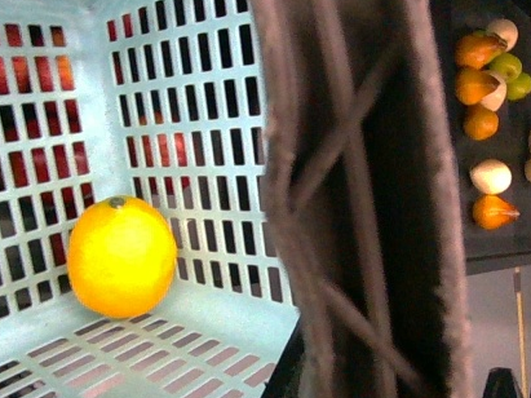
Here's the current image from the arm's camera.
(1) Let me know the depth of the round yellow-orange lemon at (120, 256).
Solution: 0.297 meters
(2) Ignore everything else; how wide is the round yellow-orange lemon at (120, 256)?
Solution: 0.063 meters
